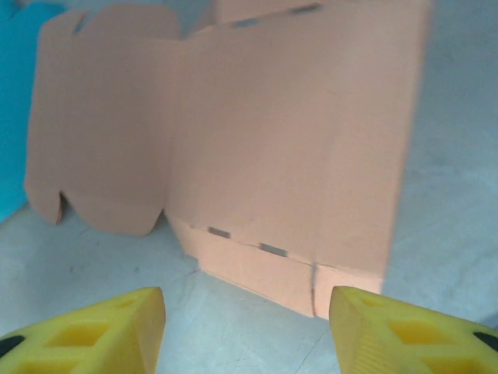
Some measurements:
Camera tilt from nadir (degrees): 12°
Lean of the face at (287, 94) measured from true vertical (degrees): 48°
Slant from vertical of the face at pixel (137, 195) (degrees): 69°
